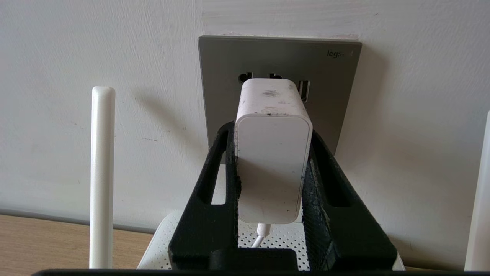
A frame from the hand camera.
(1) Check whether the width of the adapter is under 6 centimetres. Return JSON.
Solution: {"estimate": true}
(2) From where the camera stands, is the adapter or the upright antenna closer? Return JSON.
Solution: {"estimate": "adapter"}
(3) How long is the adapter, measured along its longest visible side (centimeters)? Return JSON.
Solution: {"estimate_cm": 7.1}
